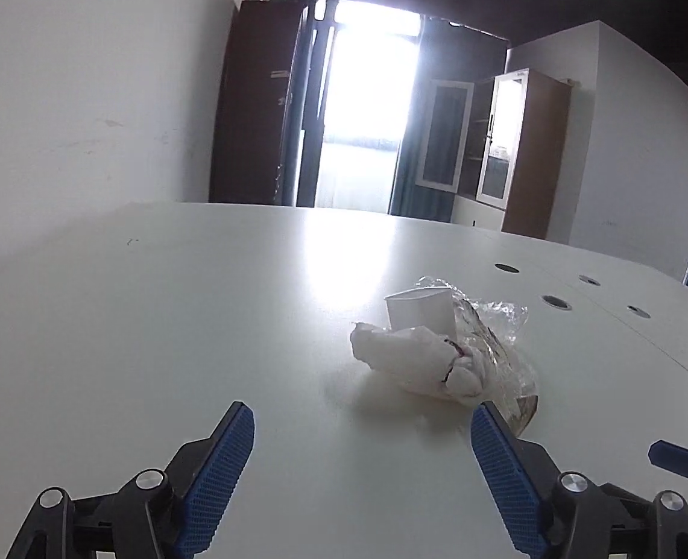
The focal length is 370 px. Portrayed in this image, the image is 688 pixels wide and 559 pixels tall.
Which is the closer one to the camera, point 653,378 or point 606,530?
point 606,530

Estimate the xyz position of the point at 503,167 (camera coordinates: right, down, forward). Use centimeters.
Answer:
(113.3, -82.9, 242.7)

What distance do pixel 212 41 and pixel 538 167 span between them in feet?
7.332

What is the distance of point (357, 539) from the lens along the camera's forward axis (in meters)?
0.176

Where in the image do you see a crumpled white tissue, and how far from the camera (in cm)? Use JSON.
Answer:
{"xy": [411, 354], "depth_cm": 29.6}

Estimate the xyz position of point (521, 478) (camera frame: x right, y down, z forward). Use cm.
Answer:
(4.5, 4.9, 7.6)

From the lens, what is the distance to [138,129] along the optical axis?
1.127 meters

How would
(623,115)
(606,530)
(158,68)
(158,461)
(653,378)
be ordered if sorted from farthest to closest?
(623,115) > (158,68) > (653,378) > (158,461) > (606,530)

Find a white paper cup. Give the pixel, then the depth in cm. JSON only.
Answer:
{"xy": [419, 308], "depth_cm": 33.4}

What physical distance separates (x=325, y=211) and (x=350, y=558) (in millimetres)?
1022

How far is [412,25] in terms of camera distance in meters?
2.979

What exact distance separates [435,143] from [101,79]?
9.456 feet

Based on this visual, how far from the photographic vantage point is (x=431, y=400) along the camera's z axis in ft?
1.026

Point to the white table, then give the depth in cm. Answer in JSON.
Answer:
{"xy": [116, 339], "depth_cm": 33.7}

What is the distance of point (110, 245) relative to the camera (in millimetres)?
636

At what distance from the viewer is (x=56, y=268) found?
49.9 cm

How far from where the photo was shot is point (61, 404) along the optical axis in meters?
0.231

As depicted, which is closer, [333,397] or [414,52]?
[333,397]

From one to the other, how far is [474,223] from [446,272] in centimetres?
229.4

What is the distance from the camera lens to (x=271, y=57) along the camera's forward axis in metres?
2.082
